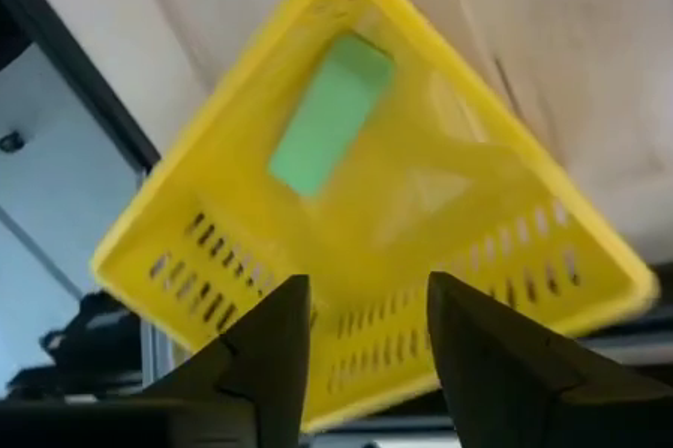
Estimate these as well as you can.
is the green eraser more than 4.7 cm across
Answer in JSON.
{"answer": false}
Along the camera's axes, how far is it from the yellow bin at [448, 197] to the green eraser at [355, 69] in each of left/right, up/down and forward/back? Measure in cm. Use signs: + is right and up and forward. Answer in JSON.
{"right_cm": -3.6, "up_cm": 4.0, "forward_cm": -2.6}
